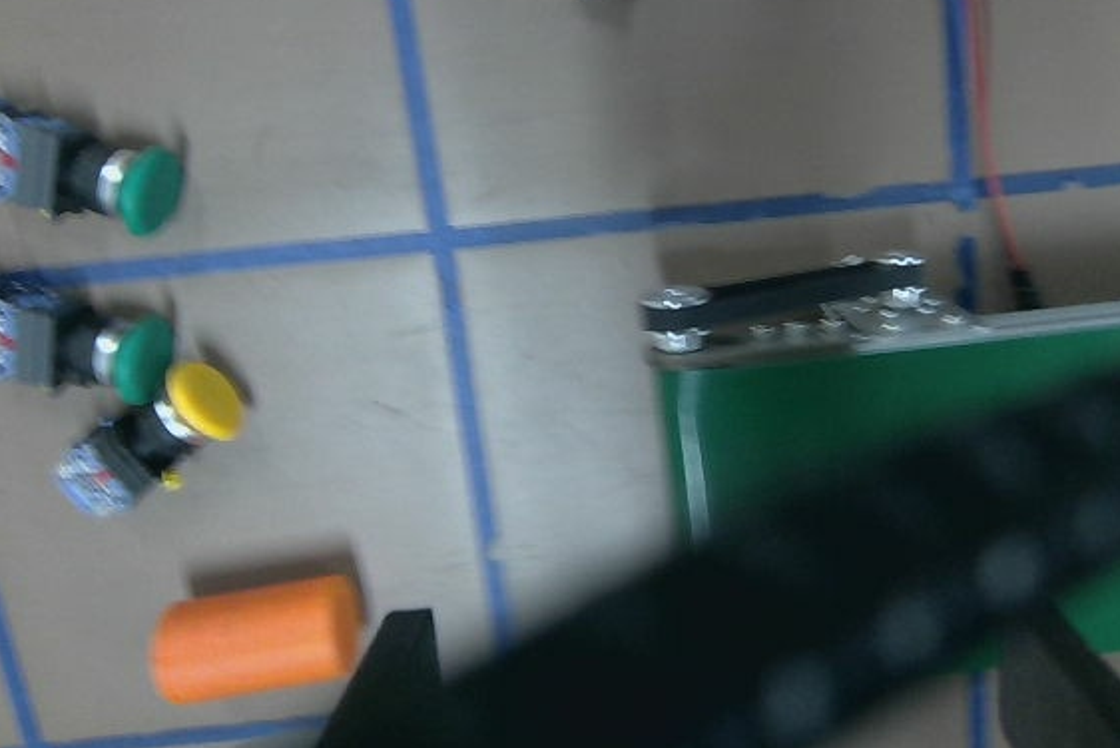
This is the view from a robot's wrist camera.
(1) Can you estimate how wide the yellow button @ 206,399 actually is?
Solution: about 2.6 cm
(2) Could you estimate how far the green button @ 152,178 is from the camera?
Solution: about 36.7 cm
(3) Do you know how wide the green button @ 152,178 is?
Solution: about 2.3 cm
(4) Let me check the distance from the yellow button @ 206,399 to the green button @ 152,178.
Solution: about 9.3 cm
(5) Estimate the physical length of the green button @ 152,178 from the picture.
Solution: about 3.6 cm
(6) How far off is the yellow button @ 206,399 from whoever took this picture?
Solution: about 38.6 cm
